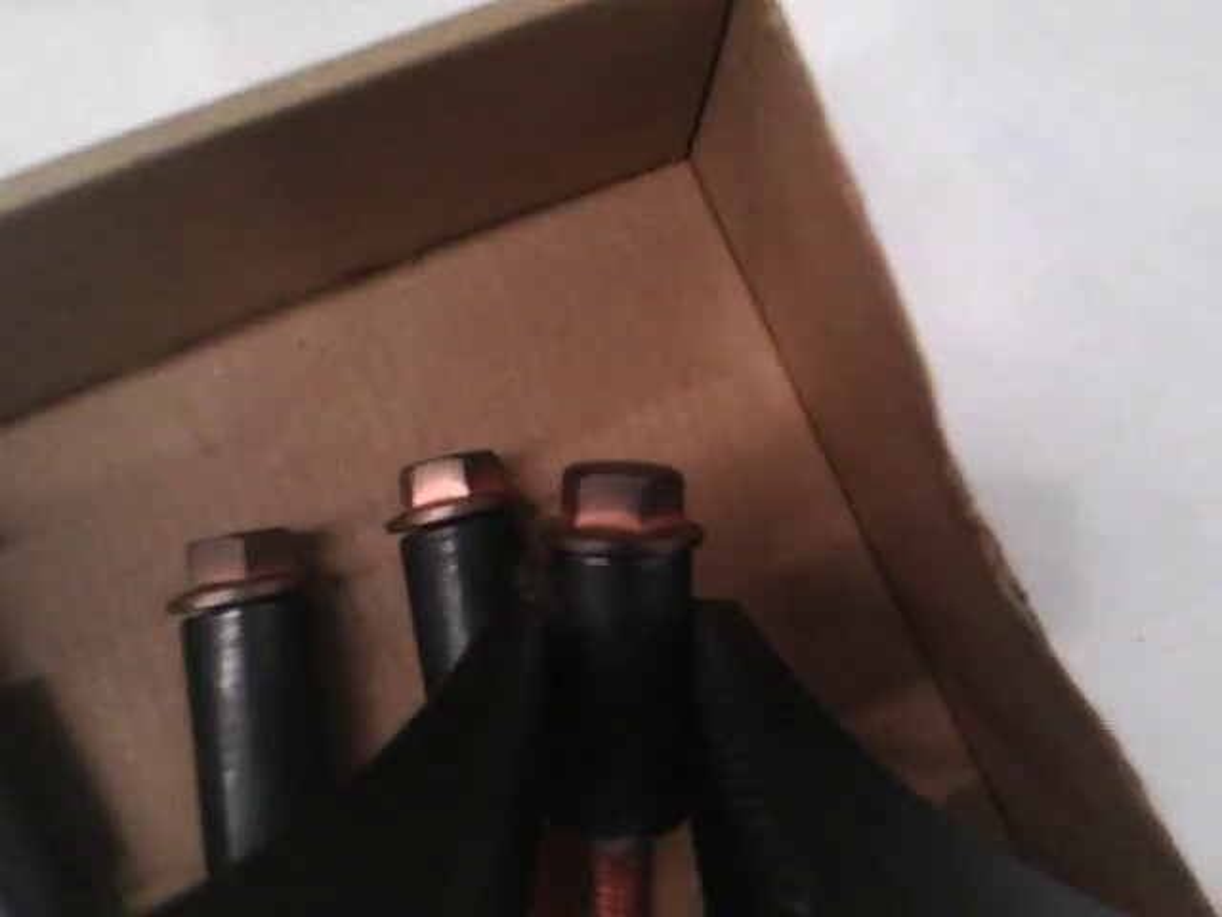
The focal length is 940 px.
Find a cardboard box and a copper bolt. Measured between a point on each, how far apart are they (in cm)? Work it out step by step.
Cardboard box: at (554, 234), depth ≈ 16.2 cm
Copper bolt: at (455, 486), depth ≈ 13.5 cm
Difference in the image plane ≈ 4.3 cm
Depth difference = 16.2 − 13.5 = 2.7 cm
Total distance = √(difference in the image plane² + depth difference²) = √(4.3² + 2.7²) = 5.1 cm
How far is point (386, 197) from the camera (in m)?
0.13
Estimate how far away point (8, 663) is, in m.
0.14
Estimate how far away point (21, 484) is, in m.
0.15
